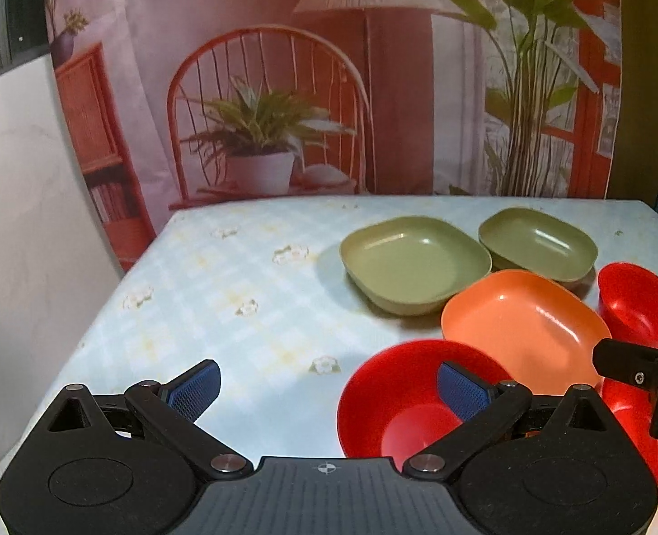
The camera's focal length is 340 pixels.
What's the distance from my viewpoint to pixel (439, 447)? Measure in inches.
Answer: 2.5 in.
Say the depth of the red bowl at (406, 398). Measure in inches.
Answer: 8.2 in.
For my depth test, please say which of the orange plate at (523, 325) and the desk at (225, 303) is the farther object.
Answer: The desk.
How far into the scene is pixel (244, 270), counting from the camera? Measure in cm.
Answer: 39.5 cm.
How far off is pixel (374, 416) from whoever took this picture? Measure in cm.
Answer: 19.9 cm.
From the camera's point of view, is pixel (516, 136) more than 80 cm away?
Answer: No.
